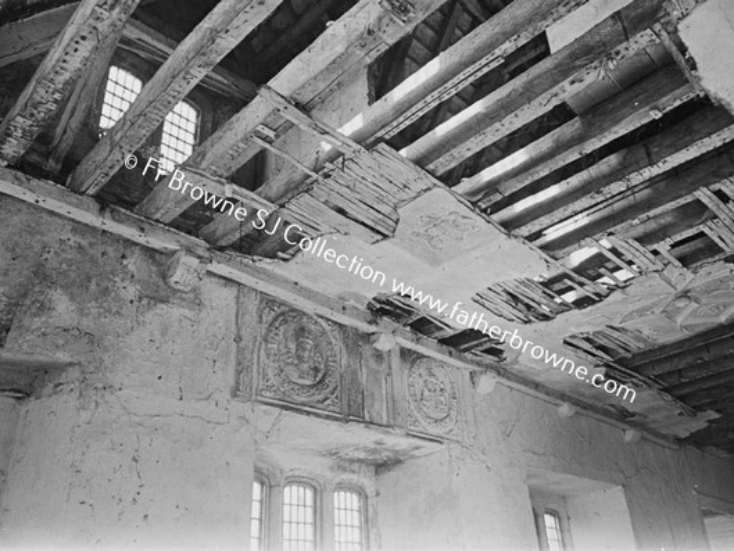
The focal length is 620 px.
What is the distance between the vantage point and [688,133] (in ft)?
8.98

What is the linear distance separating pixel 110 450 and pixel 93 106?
175 centimetres

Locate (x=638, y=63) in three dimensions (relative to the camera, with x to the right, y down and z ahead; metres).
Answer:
(1.13, -0.88, 2.52)

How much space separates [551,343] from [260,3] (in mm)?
3304

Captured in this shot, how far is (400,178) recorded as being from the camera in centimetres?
290

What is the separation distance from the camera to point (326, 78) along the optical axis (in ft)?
7.97

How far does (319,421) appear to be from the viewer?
347 cm

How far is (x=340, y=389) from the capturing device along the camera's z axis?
3.66 metres

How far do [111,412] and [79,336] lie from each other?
359 mm

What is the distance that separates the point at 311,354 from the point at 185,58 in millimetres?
1847

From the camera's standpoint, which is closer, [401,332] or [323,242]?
[323,242]

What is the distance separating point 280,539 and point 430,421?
120 centimetres

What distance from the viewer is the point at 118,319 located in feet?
9.33

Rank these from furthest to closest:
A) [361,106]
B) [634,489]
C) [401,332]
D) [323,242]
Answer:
[634,489] > [401,332] > [323,242] > [361,106]

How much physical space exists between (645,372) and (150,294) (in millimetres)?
4202

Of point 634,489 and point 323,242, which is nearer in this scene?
point 323,242

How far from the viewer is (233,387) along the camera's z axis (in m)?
3.13

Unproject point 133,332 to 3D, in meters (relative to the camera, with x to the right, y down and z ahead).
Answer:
(-1.07, 0.26, 2.87)

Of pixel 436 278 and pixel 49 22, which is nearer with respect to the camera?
pixel 49 22

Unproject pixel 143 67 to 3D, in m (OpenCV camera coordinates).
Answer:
(-1.27, -1.18, 3.53)

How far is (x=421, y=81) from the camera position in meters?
2.46

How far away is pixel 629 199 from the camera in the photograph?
3156 millimetres

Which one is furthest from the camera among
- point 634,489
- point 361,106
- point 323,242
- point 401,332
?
point 634,489
